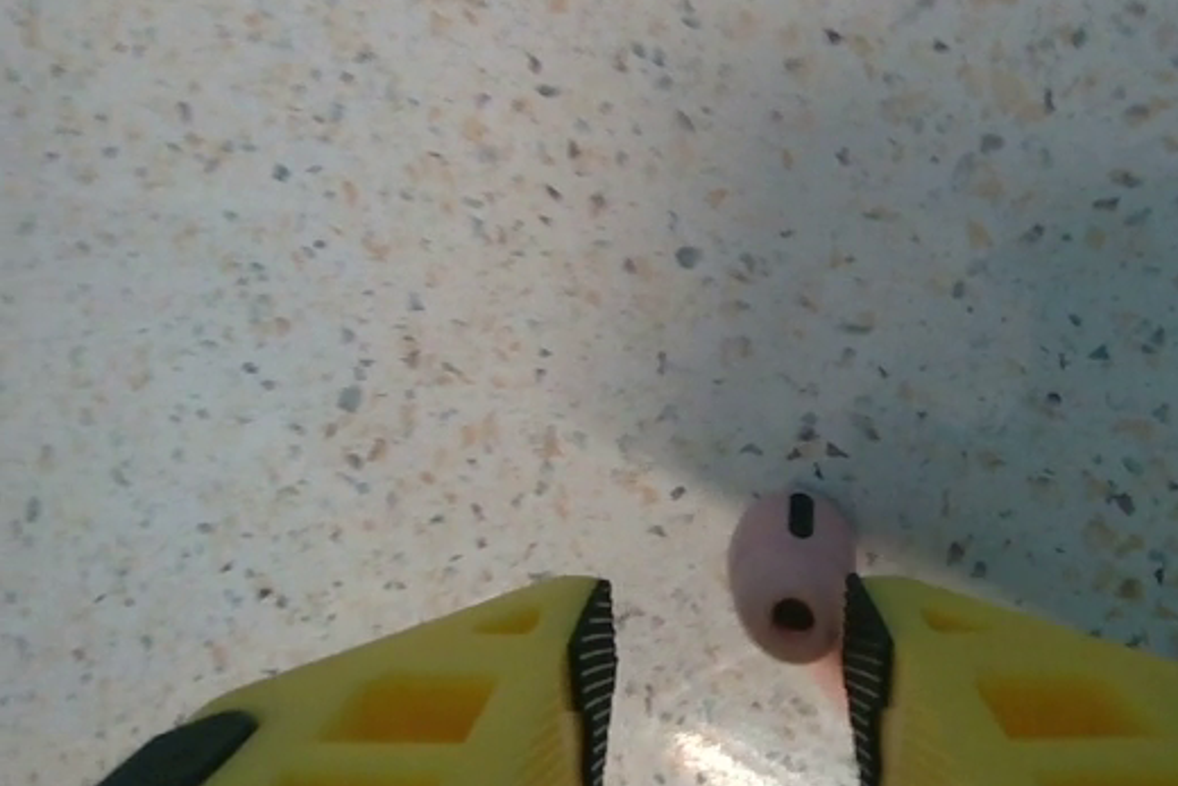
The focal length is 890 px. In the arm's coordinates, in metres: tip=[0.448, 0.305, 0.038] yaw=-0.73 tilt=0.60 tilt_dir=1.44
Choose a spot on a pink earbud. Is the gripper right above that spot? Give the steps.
Pink earbud: pixel (789, 576)
Going straight down, the gripper lands at: (758, 591)
Gap right in the picture ~ 0.004 m
Gap up in the picture ~ 0.002 m
Picture right, in the arm's axes = (cos(yaw), sin(yaw)) = (cos(-0.73), sin(-0.73)) = (0.745, -0.667)
Picture up, in the arm's axes = (-sin(yaw), cos(yaw)) = (0.667, 0.745)
Move = gap right * picture right + gap up * picture up = 0.004 * (0.745, -0.667) + 0.002 * (0.667, 0.745) = (0.004, -0.001) m
Goal = tip + move = (0.448, 0.305) + (0.004, -0.001) = (0.452, 0.304) m
Distance to move = sqrt(0.004**2 + (-0.001)**2) = 0.004 m
Lined up (within 0.02 m)? 0.004 < 0.02, so yes
